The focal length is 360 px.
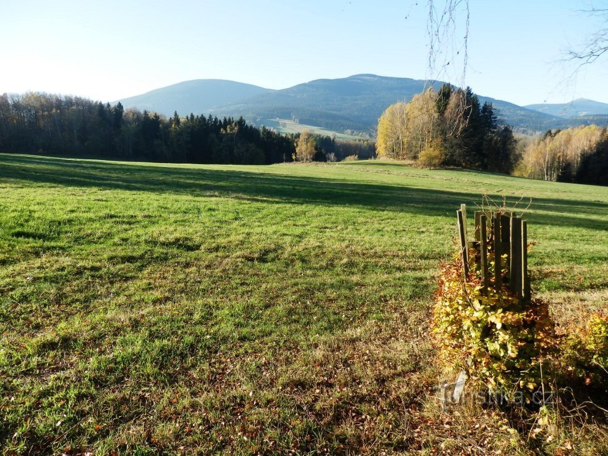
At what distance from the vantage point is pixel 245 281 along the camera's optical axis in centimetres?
957

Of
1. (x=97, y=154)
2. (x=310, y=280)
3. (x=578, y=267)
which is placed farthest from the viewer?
(x=97, y=154)

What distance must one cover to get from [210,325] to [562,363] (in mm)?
5787

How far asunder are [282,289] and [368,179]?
33.3m

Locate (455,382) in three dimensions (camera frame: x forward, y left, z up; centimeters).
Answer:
(502, -213, -217)

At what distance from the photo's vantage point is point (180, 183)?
24891 mm

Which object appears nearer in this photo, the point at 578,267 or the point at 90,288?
the point at 90,288

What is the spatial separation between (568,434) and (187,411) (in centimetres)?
445

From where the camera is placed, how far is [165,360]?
227 inches

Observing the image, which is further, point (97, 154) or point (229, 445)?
point (97, 154)

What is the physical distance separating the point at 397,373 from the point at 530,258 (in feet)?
32.6

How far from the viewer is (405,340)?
6.96m

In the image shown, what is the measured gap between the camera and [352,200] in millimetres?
24391

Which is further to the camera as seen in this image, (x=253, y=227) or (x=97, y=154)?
(x=97, y=154)

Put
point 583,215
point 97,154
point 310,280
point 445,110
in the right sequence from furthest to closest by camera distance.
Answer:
point 97,154, point 583,215, point 310,280, point 445,110

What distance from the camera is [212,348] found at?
6219mm

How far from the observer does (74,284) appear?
8.24 meters

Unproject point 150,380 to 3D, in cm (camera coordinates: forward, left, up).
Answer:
(521, 224, -223)

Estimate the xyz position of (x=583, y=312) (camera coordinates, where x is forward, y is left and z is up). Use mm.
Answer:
(7324, -5716, -1733)

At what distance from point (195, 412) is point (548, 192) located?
45.7 metres

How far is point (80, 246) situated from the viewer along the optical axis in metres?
10.5

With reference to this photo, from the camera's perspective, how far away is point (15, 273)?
8.22 m

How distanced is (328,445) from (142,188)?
67.4ft
